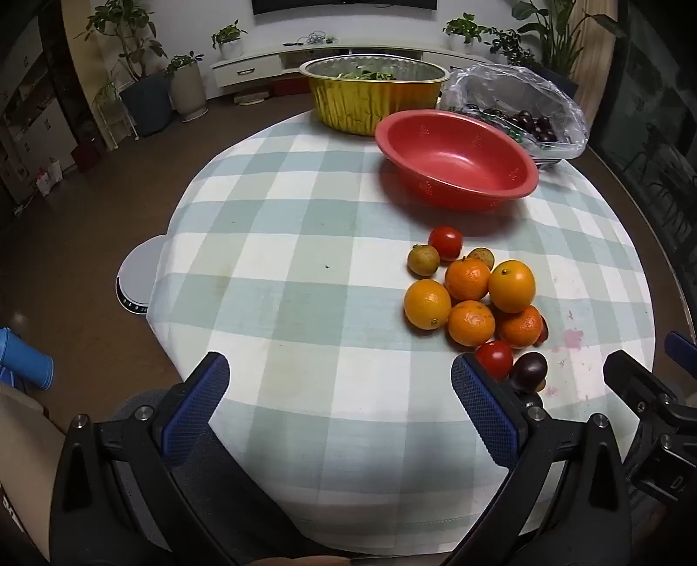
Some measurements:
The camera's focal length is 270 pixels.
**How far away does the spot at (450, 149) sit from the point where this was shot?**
About 33.2 cm.

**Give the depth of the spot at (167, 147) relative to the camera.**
Looks like 146.7 cm.

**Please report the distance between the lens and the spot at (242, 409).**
That's 17.8 cm.

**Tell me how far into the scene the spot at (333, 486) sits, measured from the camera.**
Somewhere near 14.5 cm.

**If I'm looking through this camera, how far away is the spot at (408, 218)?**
About 27.3 cm from the camera.

